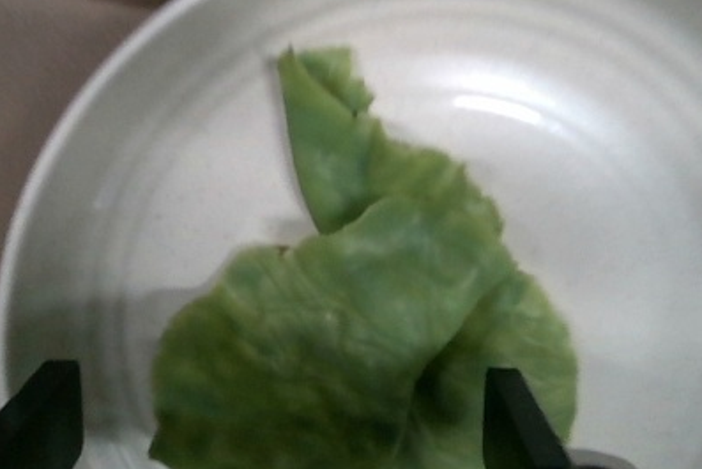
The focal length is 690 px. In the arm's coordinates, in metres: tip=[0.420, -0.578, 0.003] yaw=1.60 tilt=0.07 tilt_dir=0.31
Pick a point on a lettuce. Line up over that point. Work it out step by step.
Lettuce: at (366, 381)
Going straight down, the gripper lands at: (284, 399)
Offset right in the image ≈ 0.018 m
Offset up in the image ≈ 0.012 m
Image right, in the arm's axes = (cos(yaw), sin(yaw)) = (cos(1.60), sin(1.60)) = (-0.029, 1.000)
Image up, in the arm's axes = (-sin(yaw), cos(yaw)) = (-1.000, -0.029)
Move = offset right · image right + offset up · image up = 0.018 · (-0.029, 1.000) + 0.012 · (-1.000, -0.029) = (-0.013, 0.018) m
Goal = tip + move = (0.420, -0.578) + (-0.013, 0.018) = (0.407, -0.560) m
Length of the move = √((-0.013)² + 0.018²) = 0.022 m
Lined up already (within 0.02 m)? 0.022 ≥ 0.02, so no
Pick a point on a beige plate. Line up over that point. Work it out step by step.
Beige plate: at (676, 153)
Going straight down, the gripper lands at: (284, 399)
Offset right in the image ≈ 0.092 m
Offset up in the image ≈ 0.058 m
Image right, in the arm's axes = (cos(yaw), sin(yaw)) = (cos(1.60), sin(1.60)) = (-0.029, 1.000)
Image up, in the arm's axes = (-sin(yaw), cos(yaw)) = (-1.000, -0.029)
Move = offset right · image right + offset up · image up = 0.092 · (-0.029, 1.000) + 0.058 · (-1.000, -0.029) = (-0.061, 0.090) m
Goal = tip + move = (0.420, -0.578) + (-0.061, 0.090) = (0.359, -0.488) m
Length of the move = √((-0.061)² + 0.090²) = 0.109 m
Lined up already (within 0.02 m)? 0.109 ≥ 0.02, so no
